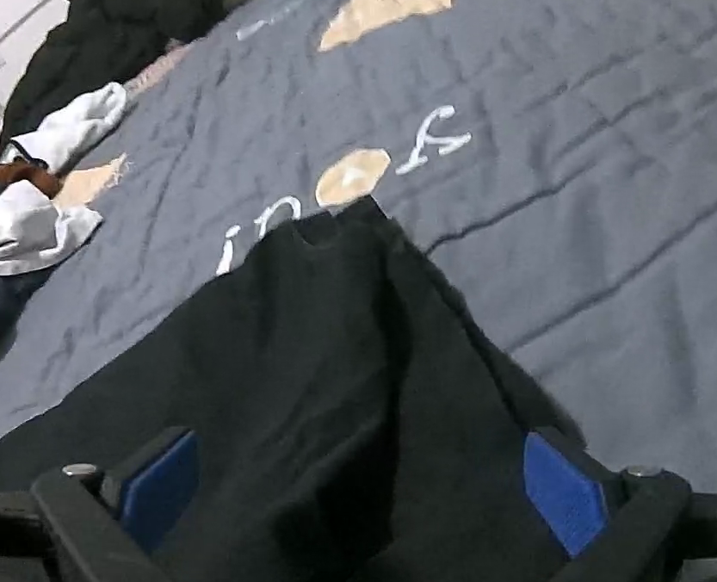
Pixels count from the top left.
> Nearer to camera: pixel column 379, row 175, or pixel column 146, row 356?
Pixel column 146, row 356
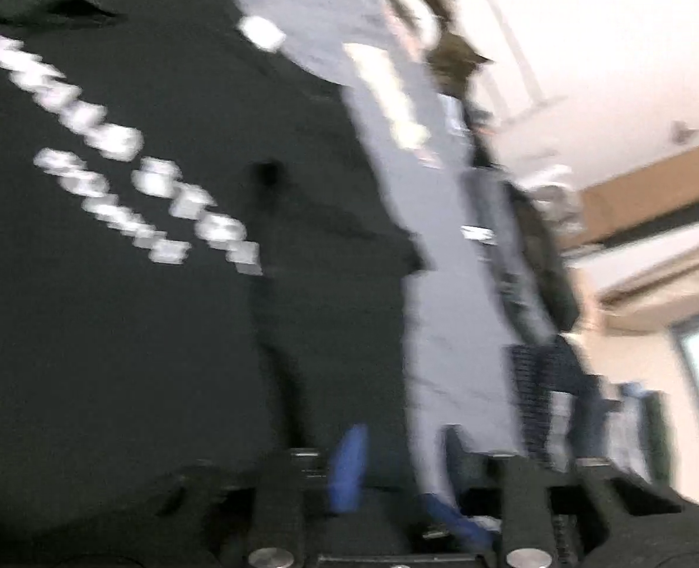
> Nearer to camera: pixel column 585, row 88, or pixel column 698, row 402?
Pixel column 698, row 402
